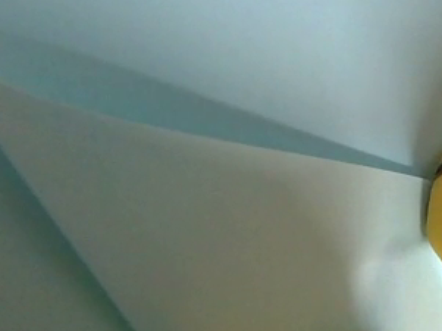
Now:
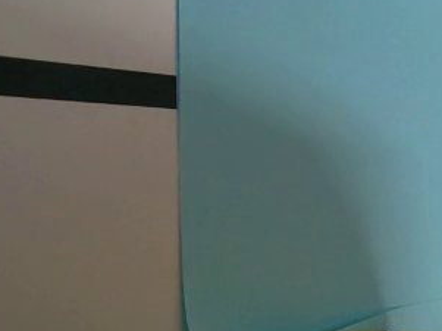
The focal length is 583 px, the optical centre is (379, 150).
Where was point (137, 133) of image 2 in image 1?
out of view
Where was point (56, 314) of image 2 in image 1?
out of view
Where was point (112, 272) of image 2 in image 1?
out of view
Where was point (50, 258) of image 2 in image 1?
out of view
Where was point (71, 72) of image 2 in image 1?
out of view
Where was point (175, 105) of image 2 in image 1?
out of view
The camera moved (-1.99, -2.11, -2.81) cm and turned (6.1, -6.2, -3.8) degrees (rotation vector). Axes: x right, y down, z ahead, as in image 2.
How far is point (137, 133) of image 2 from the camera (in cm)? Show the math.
Match in image 1: out of view, so can't triangulate
Depth by eye ~ 6.8 cm
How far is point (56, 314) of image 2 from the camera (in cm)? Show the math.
Match in image 1: out of view, so can't triangulate
Depth by eye ~ 6.4 cm
